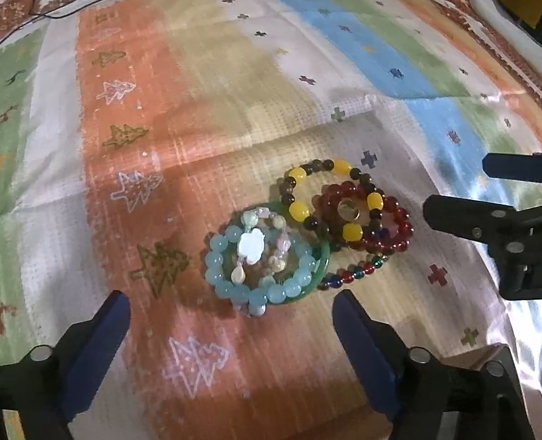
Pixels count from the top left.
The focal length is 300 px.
camera range to the striped patterned cloth near 139,101 = 9.9 inches.
straight-line distance the striped patterned cloth near 139,101 to the spot at 277,196 = 6.5 inches.
the spot at 181,121 depth estimate = 9.7 inches.
foreground pick, the spot at 206,299 vs the spot at 275,1 = The spot at 206,299.
camera-to-spot at 375,201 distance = 8.5 inches.
the spot at 340,9 depth estimate = 16.2 inches.
lens-to-spot at 354,187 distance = 9.2 inches.
